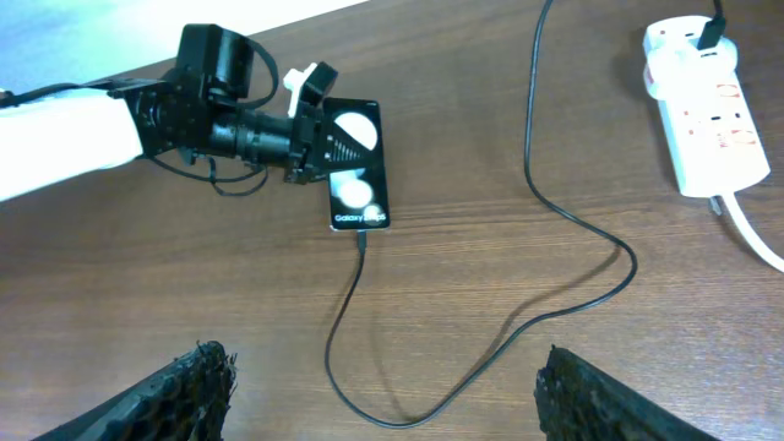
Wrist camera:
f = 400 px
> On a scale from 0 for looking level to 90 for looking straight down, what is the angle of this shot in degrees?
61 deg
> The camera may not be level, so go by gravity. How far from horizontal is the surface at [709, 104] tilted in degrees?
2 deg
